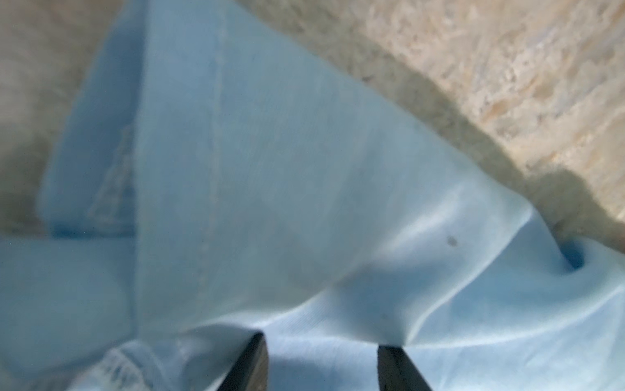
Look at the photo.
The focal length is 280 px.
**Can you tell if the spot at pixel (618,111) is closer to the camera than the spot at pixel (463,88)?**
No

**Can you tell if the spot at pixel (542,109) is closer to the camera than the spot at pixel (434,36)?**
No

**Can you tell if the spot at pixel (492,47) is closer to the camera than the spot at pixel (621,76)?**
Yes

